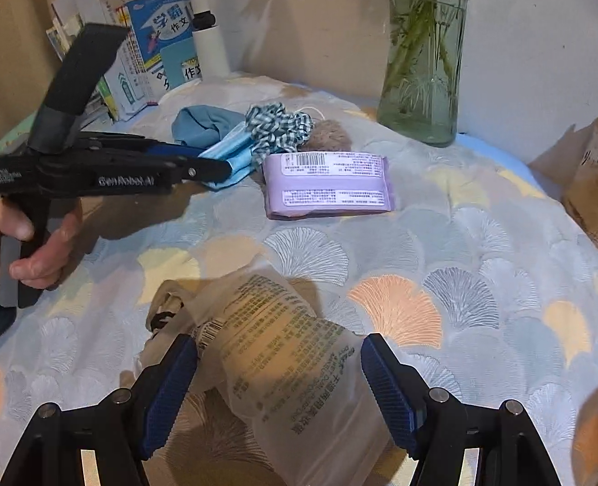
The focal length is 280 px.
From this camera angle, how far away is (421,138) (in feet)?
0.85

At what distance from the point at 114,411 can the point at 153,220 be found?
6.78 inches

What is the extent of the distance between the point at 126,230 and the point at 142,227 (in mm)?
15

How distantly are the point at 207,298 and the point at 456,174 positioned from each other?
226 millimetres

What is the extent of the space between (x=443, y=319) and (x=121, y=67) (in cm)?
52.9

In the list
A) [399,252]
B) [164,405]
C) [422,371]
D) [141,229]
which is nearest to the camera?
[164,405]

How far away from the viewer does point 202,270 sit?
0.17 m

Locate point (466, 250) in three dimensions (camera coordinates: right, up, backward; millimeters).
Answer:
(115, -3, -168)

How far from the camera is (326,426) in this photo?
86 millimetres

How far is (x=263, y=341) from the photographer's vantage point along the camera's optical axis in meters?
0.10

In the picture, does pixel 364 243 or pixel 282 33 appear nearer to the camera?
pixel 364 243

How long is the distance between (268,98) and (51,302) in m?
0.33

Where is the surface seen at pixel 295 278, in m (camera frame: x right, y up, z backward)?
(-0.002, -0.020, -0.162)

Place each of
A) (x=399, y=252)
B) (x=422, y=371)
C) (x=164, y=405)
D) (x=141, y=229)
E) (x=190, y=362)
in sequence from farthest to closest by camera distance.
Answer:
(x=141, y=229), (x=399, y=252), (x=422, y=371), (x=190, y=362), (x=164, y=405)

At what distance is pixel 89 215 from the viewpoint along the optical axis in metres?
0.21

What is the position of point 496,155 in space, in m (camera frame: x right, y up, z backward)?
(0.232, 0.106, -0.257)

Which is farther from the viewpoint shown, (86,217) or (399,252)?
(86,217)

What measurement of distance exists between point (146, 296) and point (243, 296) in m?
0.09

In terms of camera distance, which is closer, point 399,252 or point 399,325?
point 399,325

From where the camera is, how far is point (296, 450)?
83 mm

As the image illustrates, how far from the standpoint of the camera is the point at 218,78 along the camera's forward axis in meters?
0.38

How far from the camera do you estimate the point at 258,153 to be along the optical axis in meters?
0.20

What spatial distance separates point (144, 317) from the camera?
0.15 m
